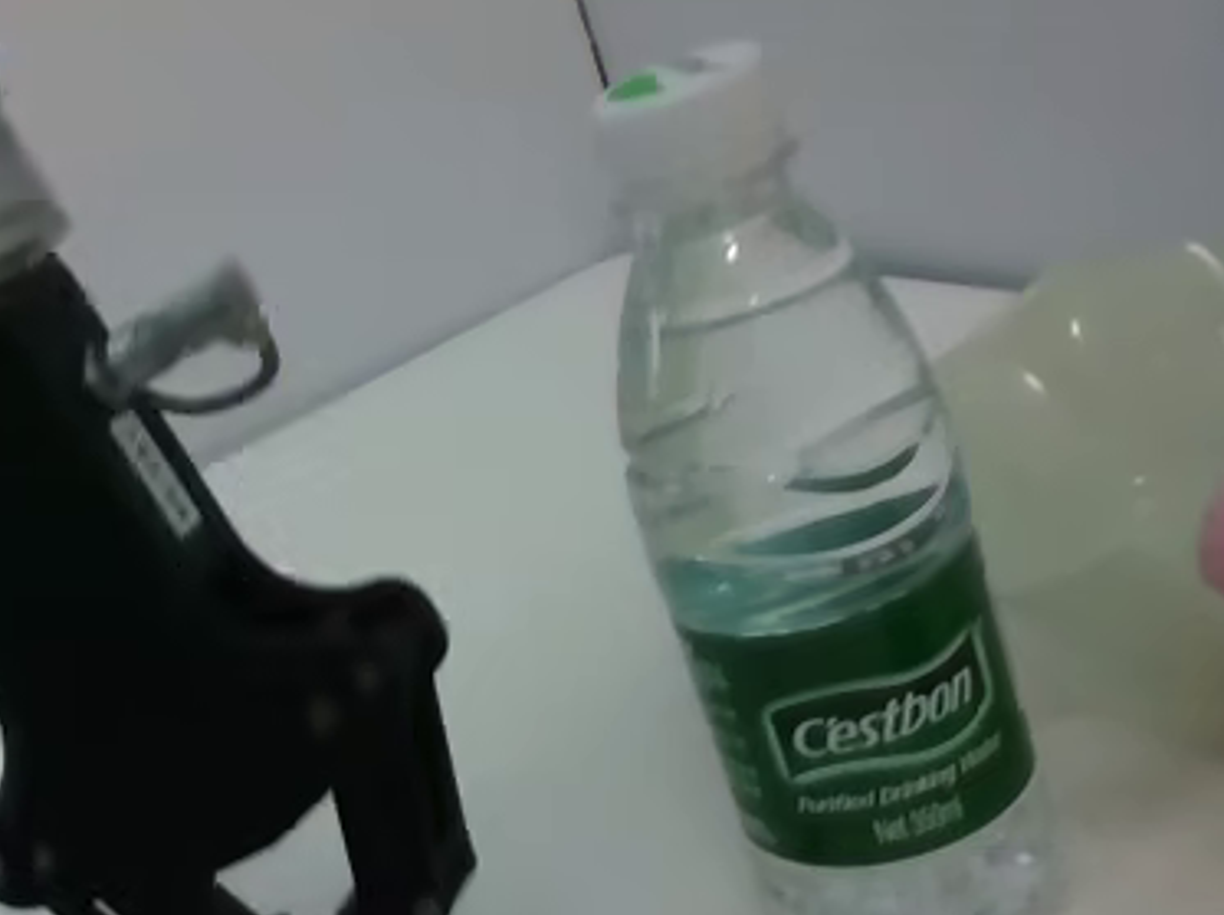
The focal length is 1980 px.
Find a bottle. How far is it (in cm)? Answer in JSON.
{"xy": [795, 477], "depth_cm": 34.6}
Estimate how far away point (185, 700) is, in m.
0.307
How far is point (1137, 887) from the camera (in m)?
0.390
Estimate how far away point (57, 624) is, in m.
0.304
